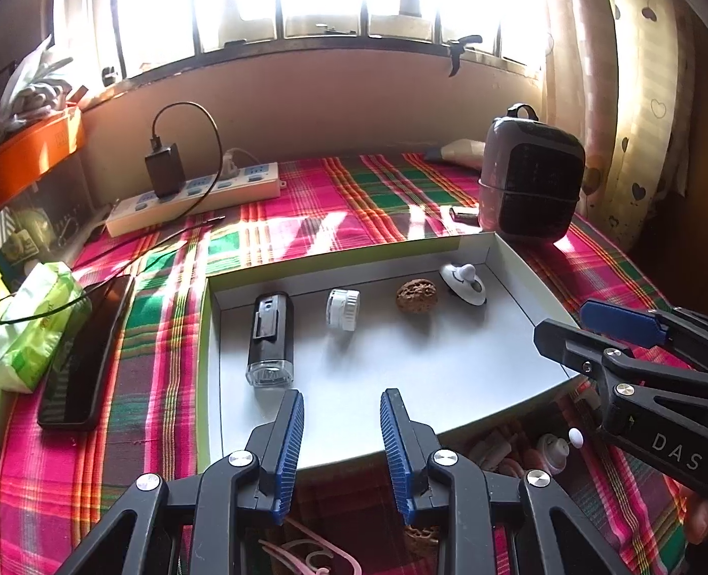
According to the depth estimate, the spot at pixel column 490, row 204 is 283 millimetres from the camera.
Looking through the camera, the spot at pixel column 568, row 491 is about 124 millimetres away.
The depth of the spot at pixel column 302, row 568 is 92 millimetres.
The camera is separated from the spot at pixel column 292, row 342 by 200 millimetres.
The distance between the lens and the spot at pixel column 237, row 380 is 182 millimetres.
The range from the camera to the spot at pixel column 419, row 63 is 444 millimetres.
